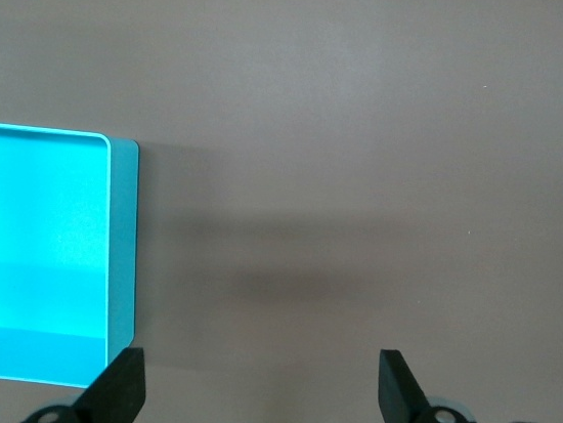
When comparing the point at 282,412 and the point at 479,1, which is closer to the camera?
the point at 479,1

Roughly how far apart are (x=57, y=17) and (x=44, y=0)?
2.6 centimetres

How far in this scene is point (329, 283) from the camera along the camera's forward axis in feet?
1.863

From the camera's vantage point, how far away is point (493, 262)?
21.60 inches

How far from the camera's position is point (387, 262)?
1.829 ft

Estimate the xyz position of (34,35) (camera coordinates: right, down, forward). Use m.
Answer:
(-0.329, -0.234, 0.526)

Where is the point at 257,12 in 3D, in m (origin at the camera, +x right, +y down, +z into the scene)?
(-0.031, -0.255, 0.504)

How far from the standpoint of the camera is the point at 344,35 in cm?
50.3

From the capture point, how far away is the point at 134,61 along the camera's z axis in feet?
1.722

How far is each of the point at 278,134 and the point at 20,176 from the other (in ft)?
1.215

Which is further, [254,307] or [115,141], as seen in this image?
[254,307]

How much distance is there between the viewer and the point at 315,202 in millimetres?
547

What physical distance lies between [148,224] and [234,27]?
0.960 ft

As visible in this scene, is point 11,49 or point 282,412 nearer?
point 11,49

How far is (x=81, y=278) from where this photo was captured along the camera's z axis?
587mm

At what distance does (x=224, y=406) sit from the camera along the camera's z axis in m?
0.616

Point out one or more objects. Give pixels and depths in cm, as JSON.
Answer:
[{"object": "turquoise tray", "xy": [123, 253], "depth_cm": 51.9}]

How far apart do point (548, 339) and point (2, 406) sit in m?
0.842
